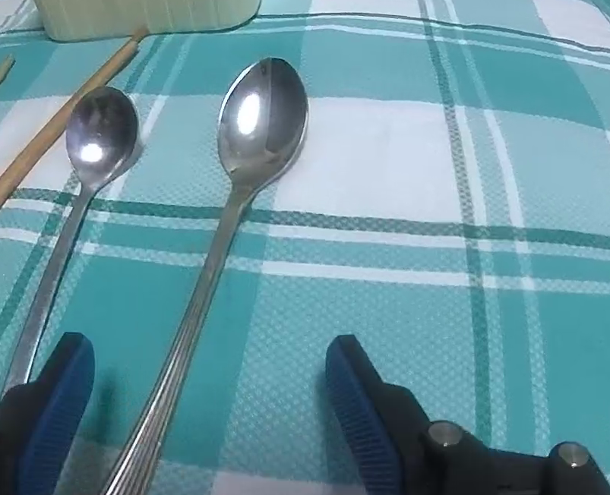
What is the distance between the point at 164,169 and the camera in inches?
7.81

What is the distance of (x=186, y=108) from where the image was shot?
0.736 ft

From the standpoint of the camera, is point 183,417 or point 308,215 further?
point 308,215

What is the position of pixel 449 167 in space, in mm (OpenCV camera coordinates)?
(65, -34, 200)

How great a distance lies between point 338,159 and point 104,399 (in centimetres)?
13.5

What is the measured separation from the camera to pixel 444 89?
233 mm

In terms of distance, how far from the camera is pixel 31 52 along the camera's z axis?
0.271 m

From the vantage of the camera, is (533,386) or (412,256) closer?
(533,386)

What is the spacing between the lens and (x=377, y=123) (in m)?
0.216

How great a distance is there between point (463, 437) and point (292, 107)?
153 millimetres

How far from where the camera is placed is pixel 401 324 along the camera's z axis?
156 mm

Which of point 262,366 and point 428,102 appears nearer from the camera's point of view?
point 262,366

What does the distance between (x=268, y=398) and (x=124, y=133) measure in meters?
0.129

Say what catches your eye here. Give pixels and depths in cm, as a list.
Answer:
- spoon (216, 269): 16.7 cm

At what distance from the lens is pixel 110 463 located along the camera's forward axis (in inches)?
4.87

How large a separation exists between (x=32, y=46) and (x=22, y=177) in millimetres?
157

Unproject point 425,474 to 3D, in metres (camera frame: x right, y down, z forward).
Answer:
(0.024, 0.041, 0.077)

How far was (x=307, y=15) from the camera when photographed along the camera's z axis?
285mm
